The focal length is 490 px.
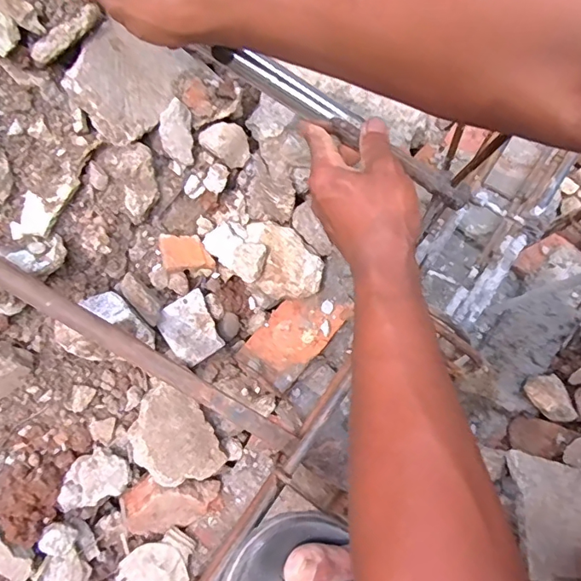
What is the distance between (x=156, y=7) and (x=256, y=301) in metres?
0.357

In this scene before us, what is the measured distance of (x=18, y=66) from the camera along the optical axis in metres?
0.478

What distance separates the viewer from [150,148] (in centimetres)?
56.5

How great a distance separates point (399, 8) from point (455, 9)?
0.096ft

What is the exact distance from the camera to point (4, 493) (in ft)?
1.611

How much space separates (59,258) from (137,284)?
81 mm

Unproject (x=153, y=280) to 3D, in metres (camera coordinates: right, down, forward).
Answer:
(-0.159, -0.011, 0.569)

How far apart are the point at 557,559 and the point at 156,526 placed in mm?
423

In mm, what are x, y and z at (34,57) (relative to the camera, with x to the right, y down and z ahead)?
(-249, -227, 475)

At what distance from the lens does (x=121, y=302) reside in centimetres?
52.4

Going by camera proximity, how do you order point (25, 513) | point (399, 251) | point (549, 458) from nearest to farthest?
point (399, 251) → point (25, 513) → point (549, 458)

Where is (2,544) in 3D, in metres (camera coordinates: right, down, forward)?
(-0.279, 0.246, 0.472)

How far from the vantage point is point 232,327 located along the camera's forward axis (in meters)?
0.594

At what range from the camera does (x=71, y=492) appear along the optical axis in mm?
520

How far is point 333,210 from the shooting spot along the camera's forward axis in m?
0.358

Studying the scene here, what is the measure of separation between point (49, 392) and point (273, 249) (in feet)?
0.958

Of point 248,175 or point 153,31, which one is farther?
point 248,175

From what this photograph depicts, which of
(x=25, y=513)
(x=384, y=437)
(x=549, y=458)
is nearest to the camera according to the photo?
(x=384, y=437)

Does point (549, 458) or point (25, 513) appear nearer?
point (25, 513)

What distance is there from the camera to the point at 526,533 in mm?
502

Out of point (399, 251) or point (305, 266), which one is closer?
point (399, 251)

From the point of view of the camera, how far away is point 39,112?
0.500 m

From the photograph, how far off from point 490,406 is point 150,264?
17.28 inches
